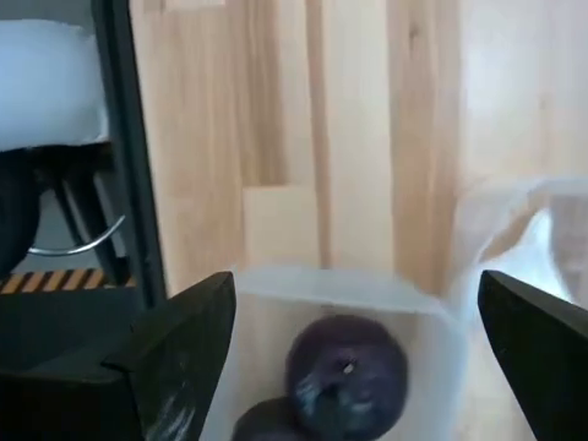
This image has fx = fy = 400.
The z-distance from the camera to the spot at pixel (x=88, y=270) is 126 cm.
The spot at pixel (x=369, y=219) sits 23 cm from the camera.
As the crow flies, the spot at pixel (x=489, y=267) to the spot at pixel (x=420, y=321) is 7 cm.
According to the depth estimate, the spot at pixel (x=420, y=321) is 24 cm from the camera.
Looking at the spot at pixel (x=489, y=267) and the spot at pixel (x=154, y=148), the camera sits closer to the spot at pixel (x=489, y=267).
